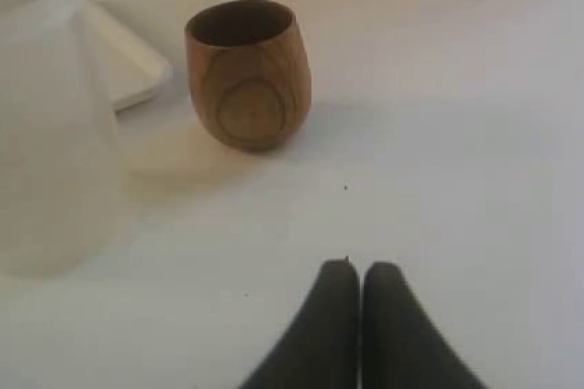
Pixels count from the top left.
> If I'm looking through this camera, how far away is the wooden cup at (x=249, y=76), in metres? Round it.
0.42 metres
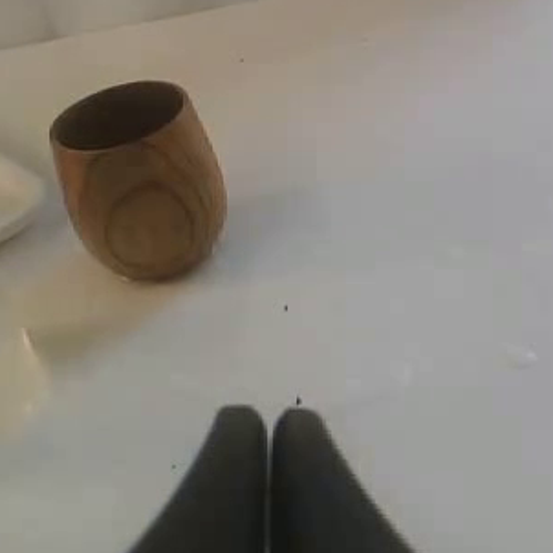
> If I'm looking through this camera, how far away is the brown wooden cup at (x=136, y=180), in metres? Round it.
0.42 metres
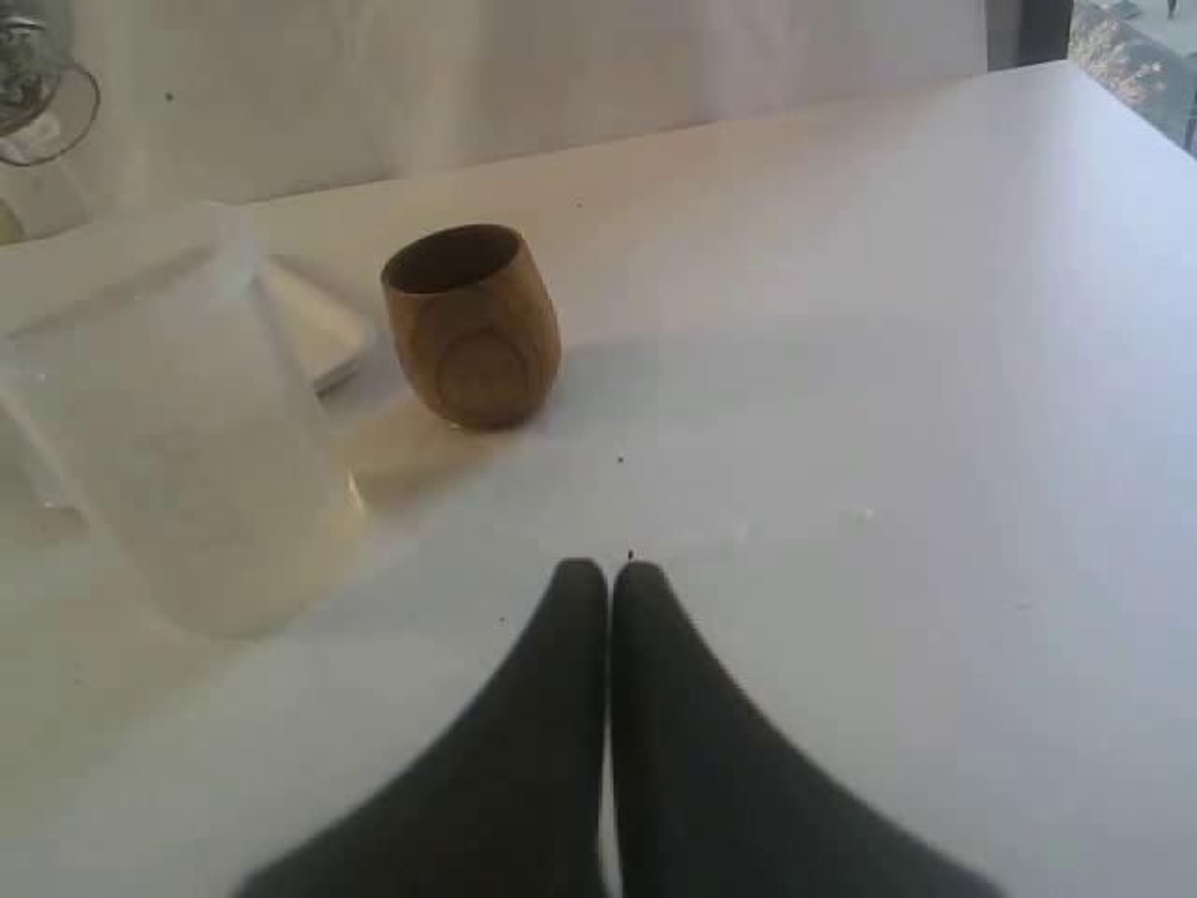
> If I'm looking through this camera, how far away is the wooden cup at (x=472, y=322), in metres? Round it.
0.42 metres
